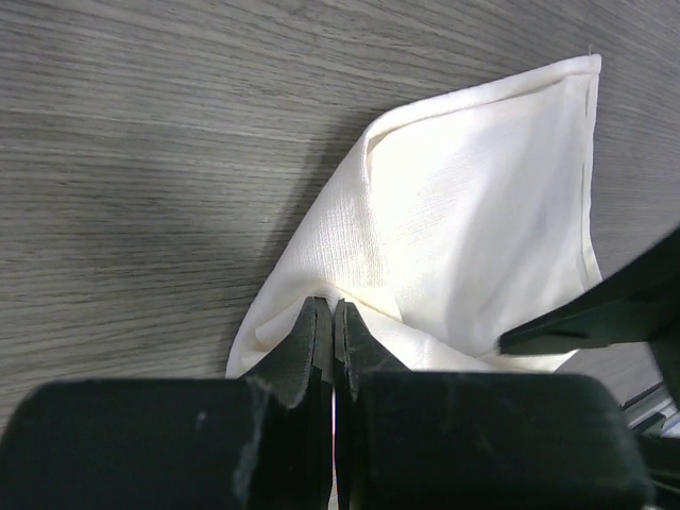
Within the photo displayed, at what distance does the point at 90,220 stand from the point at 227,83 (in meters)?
0.057

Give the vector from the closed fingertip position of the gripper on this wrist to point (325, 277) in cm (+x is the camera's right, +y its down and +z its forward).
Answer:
(-0.3, -1.0, 1.0)

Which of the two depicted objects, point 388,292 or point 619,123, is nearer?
point 388,292

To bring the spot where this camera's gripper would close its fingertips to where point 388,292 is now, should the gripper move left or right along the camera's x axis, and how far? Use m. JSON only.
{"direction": "right", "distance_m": 0.024}

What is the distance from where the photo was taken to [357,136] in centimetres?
15.8

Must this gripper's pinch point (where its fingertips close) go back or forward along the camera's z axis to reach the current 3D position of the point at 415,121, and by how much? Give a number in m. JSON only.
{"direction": "forward", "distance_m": 0.019}

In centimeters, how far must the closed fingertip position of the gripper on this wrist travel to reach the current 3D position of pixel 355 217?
3.5

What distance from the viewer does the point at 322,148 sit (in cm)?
15.1

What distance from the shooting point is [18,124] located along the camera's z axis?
0.102m

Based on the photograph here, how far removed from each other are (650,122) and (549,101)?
0.452 ft

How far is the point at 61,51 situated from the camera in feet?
0.335

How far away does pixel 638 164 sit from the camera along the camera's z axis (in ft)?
0.987

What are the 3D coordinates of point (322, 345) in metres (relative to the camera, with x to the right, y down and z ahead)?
(-0.004, 0.021, 0.099)

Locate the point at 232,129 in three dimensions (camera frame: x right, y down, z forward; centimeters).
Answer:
(-3.4, -4.0, 13.1)

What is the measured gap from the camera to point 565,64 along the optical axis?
0.698ft

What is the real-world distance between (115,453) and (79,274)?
0.350ft

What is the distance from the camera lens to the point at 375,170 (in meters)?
0.163

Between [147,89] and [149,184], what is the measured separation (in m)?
0.026

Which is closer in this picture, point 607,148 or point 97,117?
point 97,117

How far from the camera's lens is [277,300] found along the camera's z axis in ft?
0.502

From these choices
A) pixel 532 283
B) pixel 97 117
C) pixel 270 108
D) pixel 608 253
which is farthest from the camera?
pixel 608 253

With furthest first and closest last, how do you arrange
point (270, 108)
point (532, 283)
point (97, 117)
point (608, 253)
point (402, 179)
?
point (608, 253) → point (532, 283) → point (402, 179) → point (270, 108) → point (97, 117)

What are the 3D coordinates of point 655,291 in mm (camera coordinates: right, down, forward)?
(133, 15, 174)

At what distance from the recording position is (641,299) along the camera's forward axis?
177 millimetres

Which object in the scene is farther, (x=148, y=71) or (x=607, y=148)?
(x=607, y=148)

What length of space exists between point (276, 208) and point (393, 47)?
0.247 ft

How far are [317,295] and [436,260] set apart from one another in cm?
7.2
